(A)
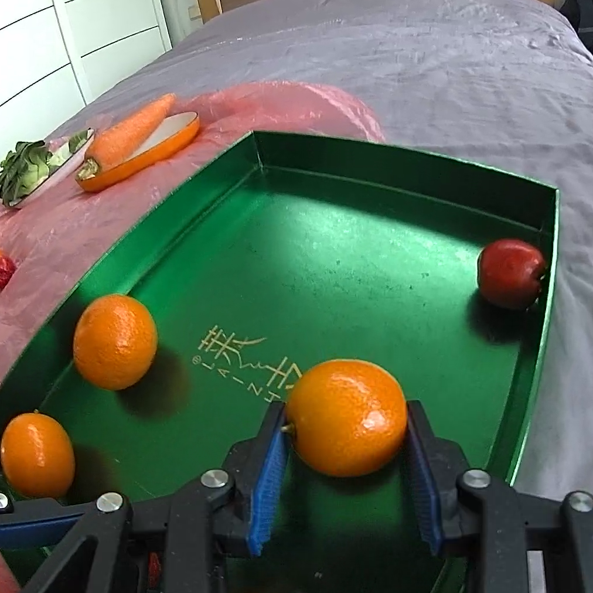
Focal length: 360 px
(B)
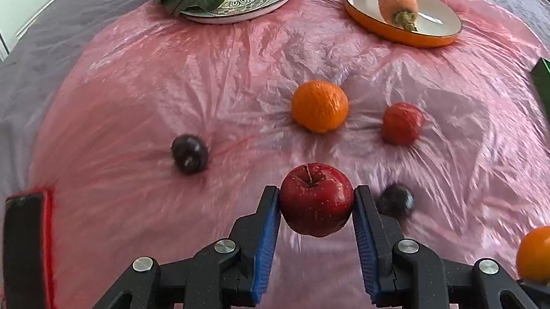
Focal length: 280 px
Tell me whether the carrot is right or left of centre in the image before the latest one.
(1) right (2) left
2
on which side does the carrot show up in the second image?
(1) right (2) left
1
